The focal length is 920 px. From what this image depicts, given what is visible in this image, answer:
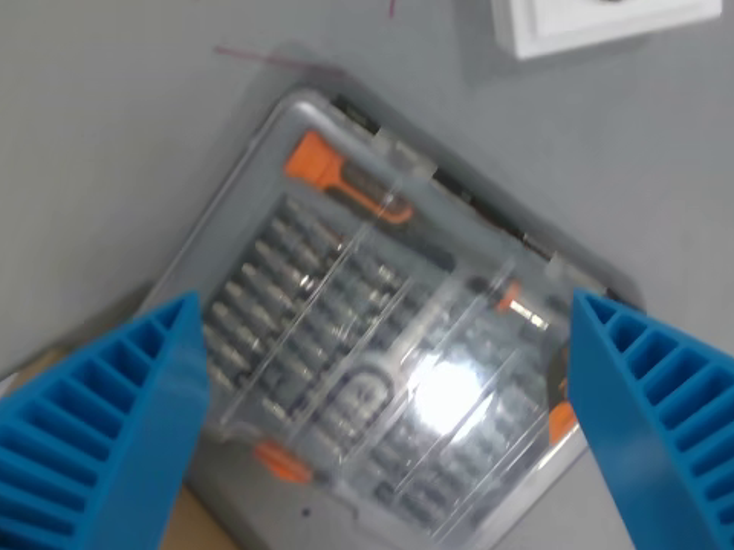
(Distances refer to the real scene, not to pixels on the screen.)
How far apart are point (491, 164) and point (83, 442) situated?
9.78 inches

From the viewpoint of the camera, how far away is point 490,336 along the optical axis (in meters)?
0.345

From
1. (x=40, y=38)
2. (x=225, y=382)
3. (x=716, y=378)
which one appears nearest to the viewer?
(x=716, y=378)

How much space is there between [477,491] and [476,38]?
0.173 m

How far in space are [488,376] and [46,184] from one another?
0.586 feet

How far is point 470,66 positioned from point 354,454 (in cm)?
15.4

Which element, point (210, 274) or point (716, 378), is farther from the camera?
point (210, 274)

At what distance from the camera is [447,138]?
0.337 m

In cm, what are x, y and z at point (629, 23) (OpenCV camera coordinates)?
(7.7, -7.4, 27.5)

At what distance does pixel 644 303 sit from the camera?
14.21 inches

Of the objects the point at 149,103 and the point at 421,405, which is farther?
the point at 421,405

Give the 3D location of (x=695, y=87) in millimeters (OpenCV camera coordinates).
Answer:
(116, -66, 330)

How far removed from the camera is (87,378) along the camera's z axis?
4.84 inches

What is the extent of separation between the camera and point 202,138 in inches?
13.29

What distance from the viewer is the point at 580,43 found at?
0.278m

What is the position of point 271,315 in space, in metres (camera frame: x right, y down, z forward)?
(-0.036, 0.015, 0.344)

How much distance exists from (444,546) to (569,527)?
0.063 m

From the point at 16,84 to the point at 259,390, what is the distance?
5.49 inches

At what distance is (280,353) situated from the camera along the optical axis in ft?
1.145

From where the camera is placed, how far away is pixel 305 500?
0.395 metres

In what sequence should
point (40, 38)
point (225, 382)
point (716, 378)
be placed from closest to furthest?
point (716, 378) < point (40, 38) < point (225, 382)

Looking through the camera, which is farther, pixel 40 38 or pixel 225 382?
pixel 225 382

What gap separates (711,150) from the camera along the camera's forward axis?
33.8cm
